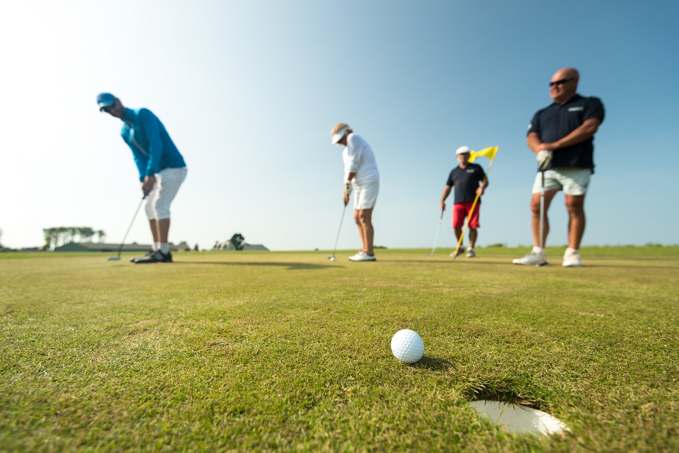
(1) The man in blue jacket at (150, 169) from the woman golfer at (362, 184), distance? Roughly is fine.
Solution: 2.1 m
(2) How far does the camera sit from the woman golfer? Roughly is fine.
Solution: 3.9 m
(3) Would you say the point at (353, 158) is behind the point at (576, 159), depth-wise, from the camera's view? Yes or no?
Solution: yes
(4) What's the distance to the man in blue jacket at (150, 169) from the camera position? Roughly is fine.
Solution: 3.6 m
(5) i need the depth for the golf club shaft at (542, 213)
Roughly is fine.
Solution: 3.3 m
